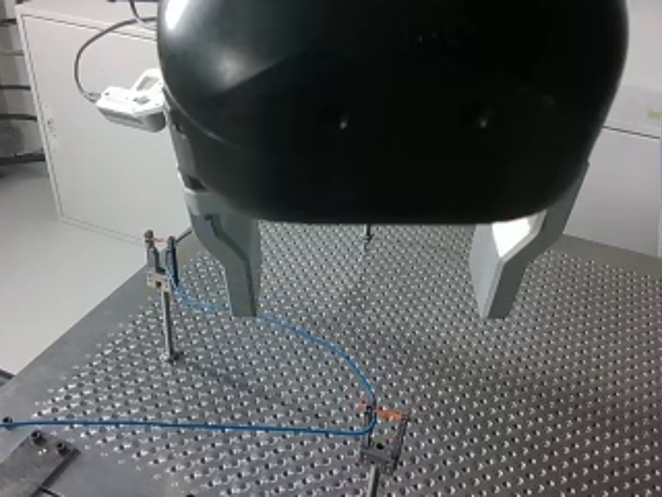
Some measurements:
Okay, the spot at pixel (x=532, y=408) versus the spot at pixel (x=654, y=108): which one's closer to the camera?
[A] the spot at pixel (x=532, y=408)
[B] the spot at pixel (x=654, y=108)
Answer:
A
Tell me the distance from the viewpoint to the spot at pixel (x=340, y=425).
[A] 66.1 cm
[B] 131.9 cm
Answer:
A
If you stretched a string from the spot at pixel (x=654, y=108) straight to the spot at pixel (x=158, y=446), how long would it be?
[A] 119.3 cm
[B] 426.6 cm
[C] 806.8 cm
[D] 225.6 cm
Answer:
A
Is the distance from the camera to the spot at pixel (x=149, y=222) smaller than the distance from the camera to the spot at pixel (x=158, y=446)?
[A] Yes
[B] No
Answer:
B
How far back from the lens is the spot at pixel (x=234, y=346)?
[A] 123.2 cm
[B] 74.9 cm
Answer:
B
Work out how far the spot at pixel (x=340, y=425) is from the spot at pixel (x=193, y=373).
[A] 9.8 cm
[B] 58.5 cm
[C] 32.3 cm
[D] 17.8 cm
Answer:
D
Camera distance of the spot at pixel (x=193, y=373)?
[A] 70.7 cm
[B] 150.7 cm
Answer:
A
